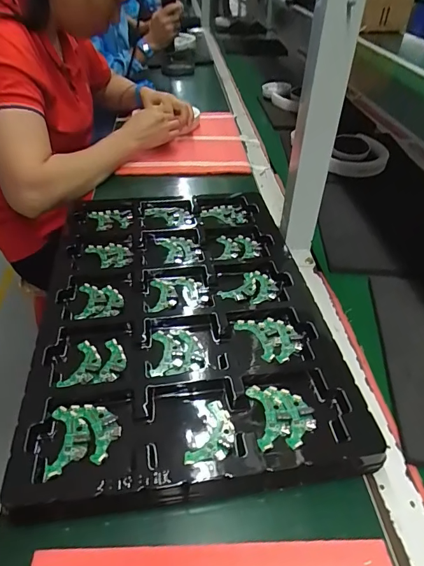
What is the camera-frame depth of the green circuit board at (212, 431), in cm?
34.8
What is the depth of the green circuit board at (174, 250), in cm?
55.8
